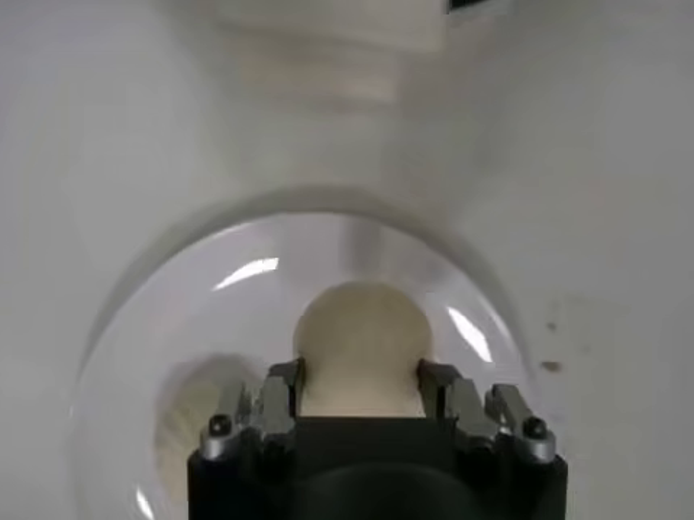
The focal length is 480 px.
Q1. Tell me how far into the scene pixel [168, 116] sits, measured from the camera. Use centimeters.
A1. 34.2 centimeters

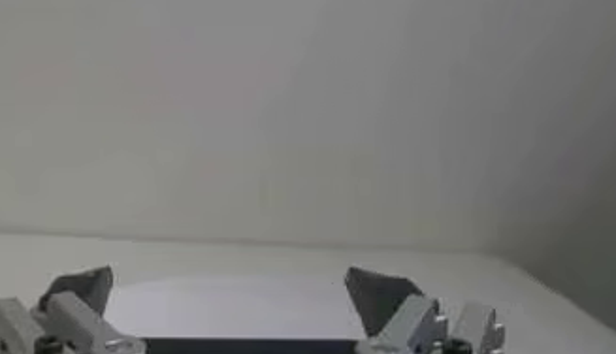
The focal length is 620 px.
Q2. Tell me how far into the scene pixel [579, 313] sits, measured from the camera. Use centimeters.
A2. 56.6 centimeters

